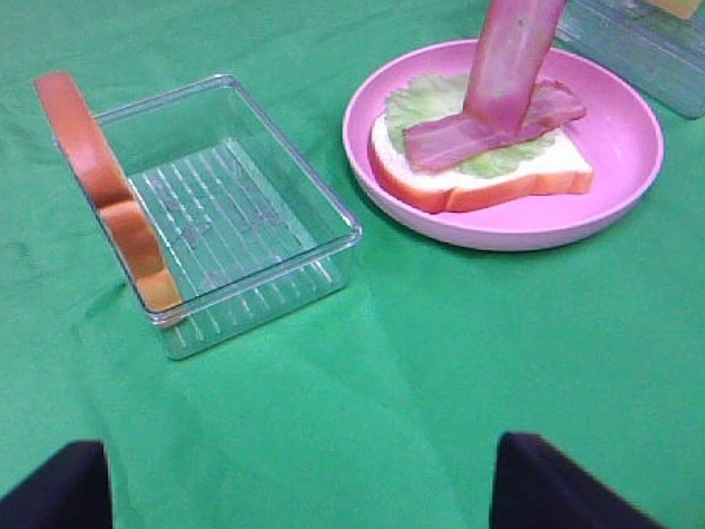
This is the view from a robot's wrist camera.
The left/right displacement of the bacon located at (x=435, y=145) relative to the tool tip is 9.7 cm right.
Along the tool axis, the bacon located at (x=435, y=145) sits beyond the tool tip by 40.0 cm.
